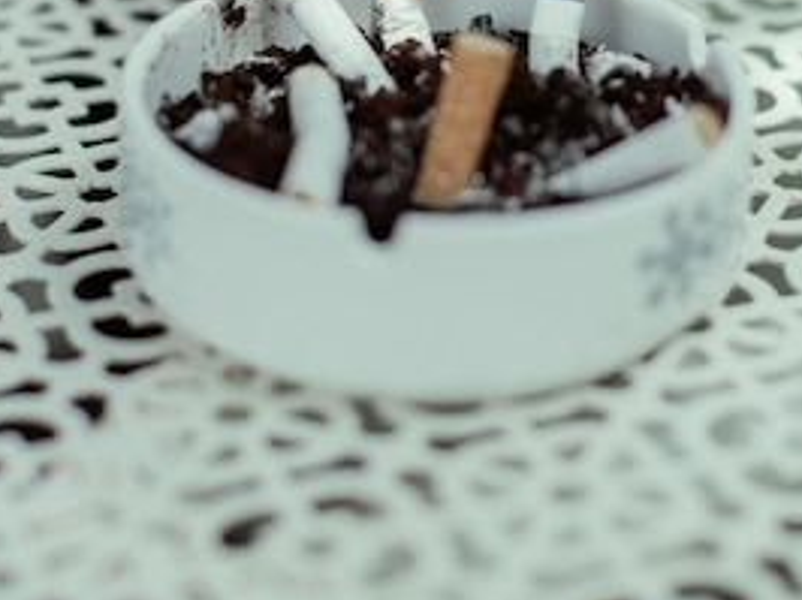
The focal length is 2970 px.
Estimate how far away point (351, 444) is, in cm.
43.1
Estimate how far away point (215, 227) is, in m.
0.428
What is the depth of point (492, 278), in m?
0.421
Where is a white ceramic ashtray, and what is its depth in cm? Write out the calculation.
Position in the image: (429, 260)
Opposite edges: (128, 206), (743, 224)
Size in the image = sqrt((743 - 128)**2 + (224 - 206)**2) = 615 px
True size ~ 8.9 cm
Distance from the camera = focal length * true size / size in the image = 2970 * 8.9 / 615 = 43.0 cm
